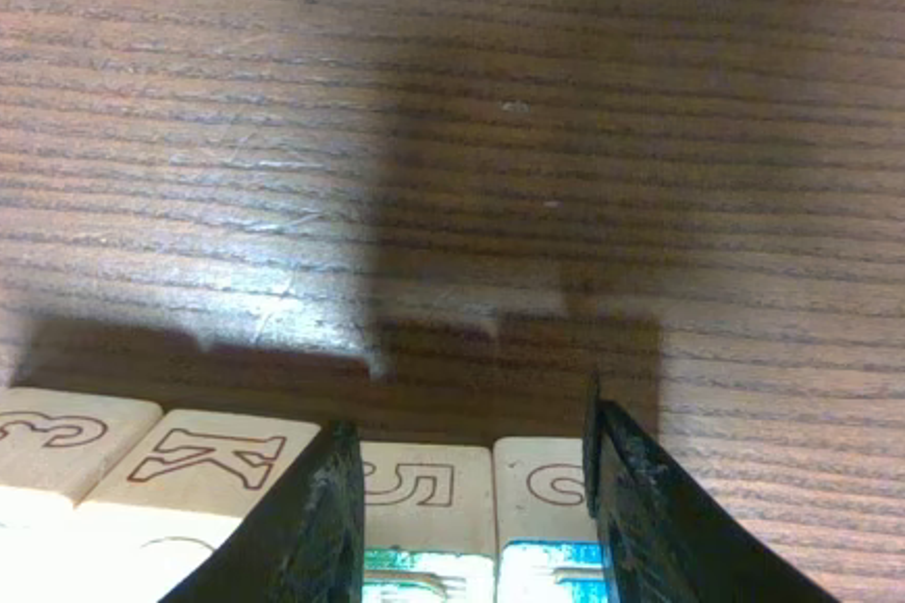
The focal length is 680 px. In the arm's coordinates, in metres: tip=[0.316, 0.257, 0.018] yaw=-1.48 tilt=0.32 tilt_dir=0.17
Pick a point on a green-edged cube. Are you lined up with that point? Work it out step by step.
Green-edged cube: at (429, 510)
Spot straight below the gripper: (461, 402)
Gap right in the picture ≈ -0.005 m
Gap up in the picture ≈ -0.009 m
Picture right, in the arm's axes = (cos(yaw), sin(yaw)) = (cos(-1.48), sin(-1.48)) = (0.091, -0.996)
Picture up, in the arm's axes = (-sin(yaw), cos(yaw)) = (0.996, 0.091)
Move = gap right * picture right + gap up * picture up = -0.005 * (0.091, -0.996) + (-0.009) * (0.996, 0.091) = (-0.009, 0.004) m
Goal = tip + move = (0.316, 0.257) + (-0.009, 0.004) = (0.307, 0.261) m
Distance to move = sqrt((-0.009)^2 + 0.004^2) = 0.010 m
Lined up (within 0.02 m)? 0.010 < 0.02, so yes
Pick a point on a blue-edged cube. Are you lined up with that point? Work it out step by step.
Blue-edged cube: at (541, 504)
Spot straight below the gripper: (461, 402)
Gap right in the picture ≈ 0.012 m
Gap up in the picture ≈ -0.007 m
Picture right, in the arm's axes = (cos(yaw), sin(yaw)) = (cos(-1.48), sin(-1.48)) = (0.091, -0.996)
Picture up, in the arm's axes = (-sin(yaw), cos(yaw)) = (0.996, 0.091)
Move = gap right * picture right + gap up * picture up = 0.012 * (0.091, -0.996) + (-0.007) * (0.996, 0.091) = (-0.006, -0.013) m
Goal = tip + move = (0.316, 0.257) + (-0.006, -0.013) = (0.310, 0.244) m
Distance to move = sqrt((-0.006)^2 + (-0.013)^2) = 0.014 m
Lined up (within 0.02 m)? 0.014 < 0.02, so yes
